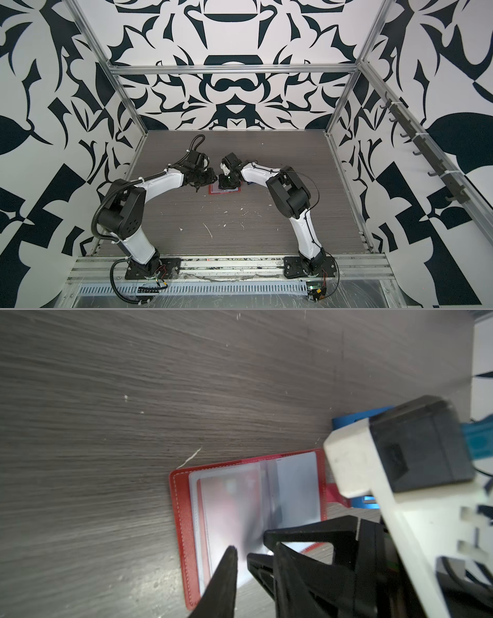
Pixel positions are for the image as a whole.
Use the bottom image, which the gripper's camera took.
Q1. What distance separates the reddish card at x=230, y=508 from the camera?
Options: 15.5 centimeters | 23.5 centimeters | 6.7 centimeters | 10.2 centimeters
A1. 15.5 centimeters

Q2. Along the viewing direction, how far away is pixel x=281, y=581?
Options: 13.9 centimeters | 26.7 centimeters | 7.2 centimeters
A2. 7.2 centimeters

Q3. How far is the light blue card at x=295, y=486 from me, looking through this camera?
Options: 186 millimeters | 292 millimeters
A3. 186 millimeters

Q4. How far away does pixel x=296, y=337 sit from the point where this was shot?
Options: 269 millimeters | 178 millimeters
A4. 178 millimeters

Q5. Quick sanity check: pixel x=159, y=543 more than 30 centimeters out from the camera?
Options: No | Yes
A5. No

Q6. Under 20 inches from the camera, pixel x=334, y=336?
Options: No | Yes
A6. Yes

